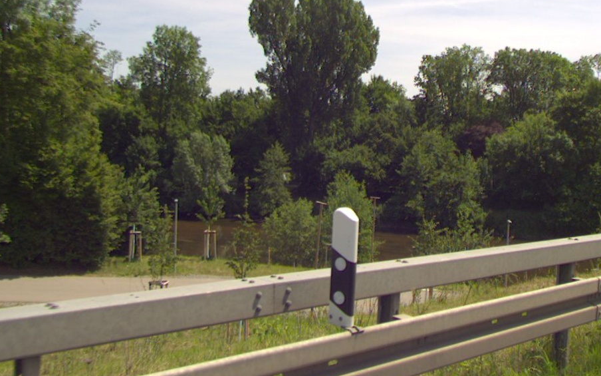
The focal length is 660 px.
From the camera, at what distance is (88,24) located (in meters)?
37.1

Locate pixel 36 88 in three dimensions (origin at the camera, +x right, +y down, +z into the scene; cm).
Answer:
(-1459, -530, 3688)

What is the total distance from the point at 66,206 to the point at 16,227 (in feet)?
12.0

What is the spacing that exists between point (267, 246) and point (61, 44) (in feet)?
64.2

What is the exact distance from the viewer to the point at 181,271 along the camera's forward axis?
123 ft

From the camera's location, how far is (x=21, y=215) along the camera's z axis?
3536cm

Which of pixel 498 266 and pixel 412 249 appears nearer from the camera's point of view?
pixel 412 249

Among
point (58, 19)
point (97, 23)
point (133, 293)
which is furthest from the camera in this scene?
point (97, 23)

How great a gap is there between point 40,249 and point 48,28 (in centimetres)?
1137

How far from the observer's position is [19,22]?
3421 cm

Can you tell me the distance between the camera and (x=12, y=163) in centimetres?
3468

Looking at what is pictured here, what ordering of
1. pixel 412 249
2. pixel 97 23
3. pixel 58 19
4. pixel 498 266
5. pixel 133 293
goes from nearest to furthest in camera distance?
pixel 412 249
pixel 133 293
pixel 58 19
pixel 97 23
pixel 498 266

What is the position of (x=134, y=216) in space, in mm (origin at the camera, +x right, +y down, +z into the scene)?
(-9531, 1560, 38503)

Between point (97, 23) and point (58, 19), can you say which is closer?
point (58, 19)

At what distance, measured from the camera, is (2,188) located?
3469cm

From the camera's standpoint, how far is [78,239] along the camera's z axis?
120 ft

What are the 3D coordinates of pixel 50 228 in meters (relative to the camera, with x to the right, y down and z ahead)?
(-13.32, 2.08, 35.82)

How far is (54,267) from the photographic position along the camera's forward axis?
119 ft

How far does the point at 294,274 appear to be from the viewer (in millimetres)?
38678

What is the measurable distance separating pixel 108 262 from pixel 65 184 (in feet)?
17.4

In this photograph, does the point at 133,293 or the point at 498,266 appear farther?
the point at 498,266

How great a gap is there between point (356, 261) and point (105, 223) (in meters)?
17.8

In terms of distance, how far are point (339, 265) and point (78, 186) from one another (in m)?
18.6
